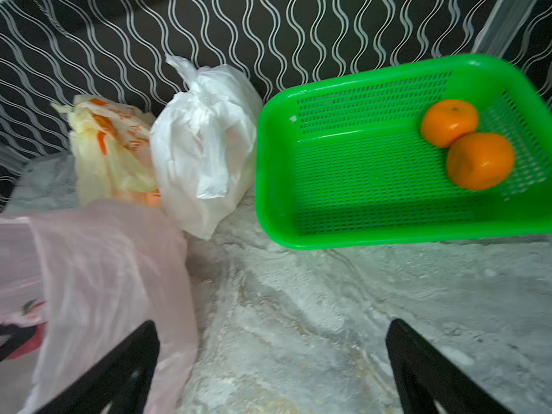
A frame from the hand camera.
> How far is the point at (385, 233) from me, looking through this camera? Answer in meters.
0.274m or so.
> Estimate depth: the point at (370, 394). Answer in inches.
The depth is 11.7in.
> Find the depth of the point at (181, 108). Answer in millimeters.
It's roughly 323mm from the lens.
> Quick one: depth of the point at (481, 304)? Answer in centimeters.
It's 31.6cm away.
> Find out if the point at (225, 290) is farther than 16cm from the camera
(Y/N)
Y
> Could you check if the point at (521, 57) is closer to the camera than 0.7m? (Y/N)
Y
